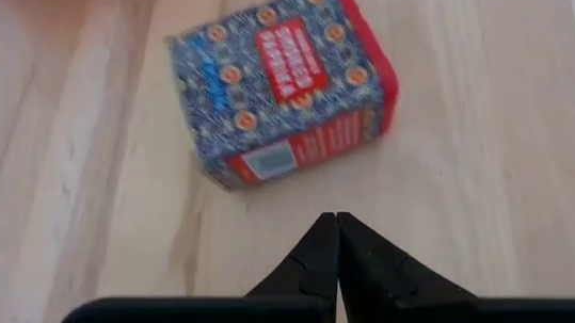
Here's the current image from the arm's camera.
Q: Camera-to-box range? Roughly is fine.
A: approx. 13 cm
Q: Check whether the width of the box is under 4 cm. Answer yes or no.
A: no
